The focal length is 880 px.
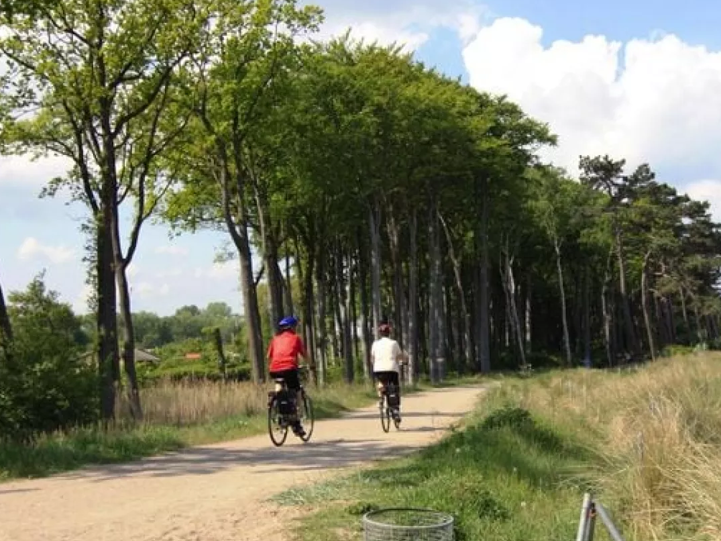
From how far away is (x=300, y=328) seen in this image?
49.6 m

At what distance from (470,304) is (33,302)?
40.5 m

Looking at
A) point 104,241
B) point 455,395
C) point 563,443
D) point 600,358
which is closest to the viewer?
point 563,443

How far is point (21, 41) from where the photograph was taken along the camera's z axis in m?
23.5

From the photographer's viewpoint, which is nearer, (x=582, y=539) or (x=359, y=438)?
(x=582, y=539)

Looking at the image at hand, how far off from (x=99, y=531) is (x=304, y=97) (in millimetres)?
24374

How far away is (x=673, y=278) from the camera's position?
61.3 m

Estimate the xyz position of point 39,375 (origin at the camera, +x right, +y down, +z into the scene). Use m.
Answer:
(-5.38, 1.76, 15.23)

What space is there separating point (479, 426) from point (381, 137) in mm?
22009

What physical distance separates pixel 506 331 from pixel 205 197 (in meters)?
35.2

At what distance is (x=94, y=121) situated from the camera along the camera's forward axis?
84.7 feet

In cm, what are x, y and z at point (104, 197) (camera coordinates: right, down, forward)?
(-681, -195, 2403)

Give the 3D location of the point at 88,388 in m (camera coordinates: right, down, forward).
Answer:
(-4.81, 2.10, 16.05)

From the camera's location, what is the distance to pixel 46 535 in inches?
319

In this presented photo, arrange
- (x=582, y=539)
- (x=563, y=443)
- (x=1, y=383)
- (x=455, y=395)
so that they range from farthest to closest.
1. (x=455, y=395)
2. (x=1, y=383)
3. (x=563, y=443)
4. (x=582, y=539)

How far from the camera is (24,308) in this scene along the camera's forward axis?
73.3 feet

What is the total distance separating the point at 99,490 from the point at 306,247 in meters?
31.7

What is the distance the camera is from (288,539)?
300 inches

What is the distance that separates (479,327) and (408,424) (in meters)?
28.1

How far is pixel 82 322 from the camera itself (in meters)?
26.1

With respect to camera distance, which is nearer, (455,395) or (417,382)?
(455,395)

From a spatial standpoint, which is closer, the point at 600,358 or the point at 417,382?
the point at 417,382

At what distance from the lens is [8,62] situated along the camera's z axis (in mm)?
24032
